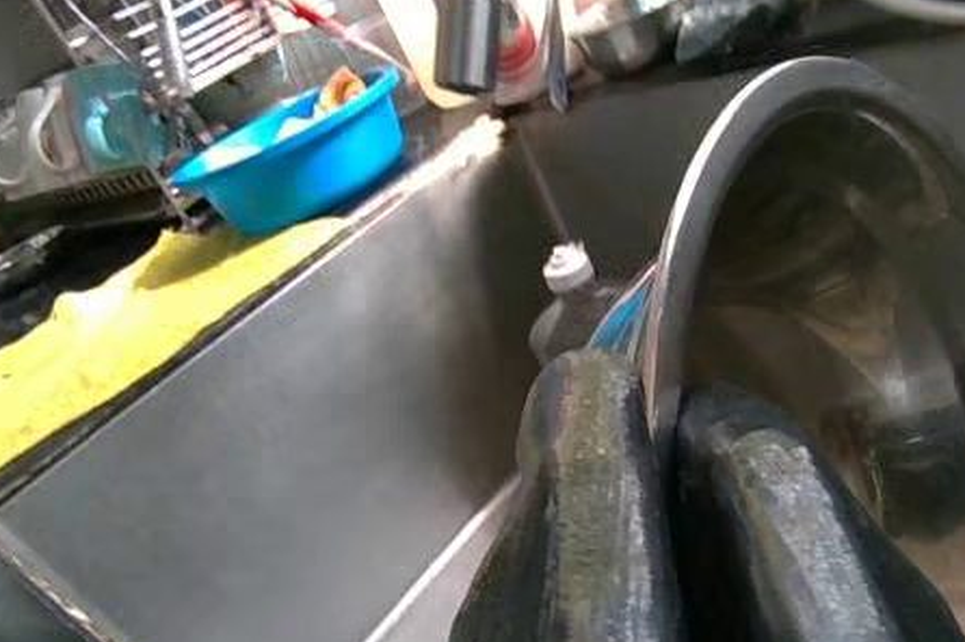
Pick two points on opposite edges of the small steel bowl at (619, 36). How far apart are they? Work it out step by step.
Real size ≈ 6.9 cm
Endpoints: (583, 52), (682, 9)
Apparent size = sqrt((682 - 583)^2 + (52 - 9)^2) = 108 px
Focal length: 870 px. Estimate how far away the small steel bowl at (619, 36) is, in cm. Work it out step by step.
Distance = focal length * real size / apparent size = 870 * 6.9 / 108 = 55.6 cm
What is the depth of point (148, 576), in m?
0.460
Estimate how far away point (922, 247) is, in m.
0.175
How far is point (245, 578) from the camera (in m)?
0.498
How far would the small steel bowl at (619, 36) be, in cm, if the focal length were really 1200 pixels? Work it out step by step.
Distance = focal length * real size / apparent size = 1200 * 6.9 / 108 = 76.7 cm
